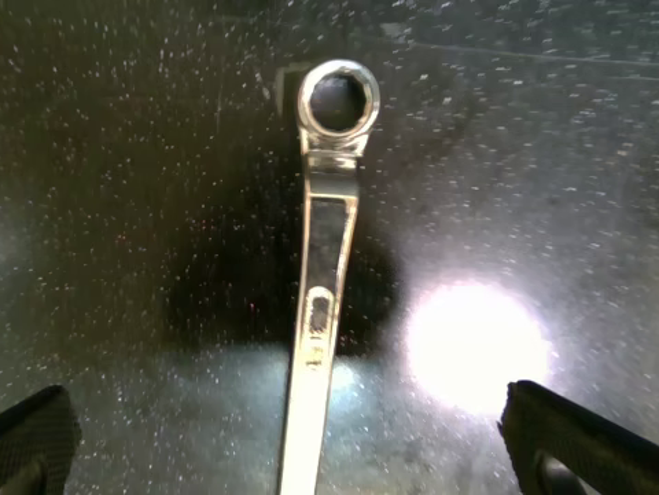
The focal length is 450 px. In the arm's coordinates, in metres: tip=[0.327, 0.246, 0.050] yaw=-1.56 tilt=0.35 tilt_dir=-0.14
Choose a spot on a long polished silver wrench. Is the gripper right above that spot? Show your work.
Long polished silver wrench: at (316, 316)
Going straight down, the gripper lands at: (281, 346)
Gap right in the image: about 0.010 m
Gap up in the image: about 0.012 m
Image right, in the arm's axes = (cos(yaw), sin(yaw)) = (cos(-1.56), sin(-1.56)) = (0.011, -1.000)
Image up, in the arm's axes = (-sin(yaw), cos(yaw)) = (1.000, 0.011)
Move = gap right * image right + gap up * image up = 0.010 * (0.011, -1.000) + 0.012 * (1.000, 0.011) = (0.012, -0.010) m
New position = tip + move = (0.327, 0.246) + (0.012, -0.010) = (0.339, 0.236) m
Distance to move = sqrt(0.012^2 + (-0.010)^2) = 0.016 m
Lined up (within 0.02 m)? 0.016 < 0.02, so yes
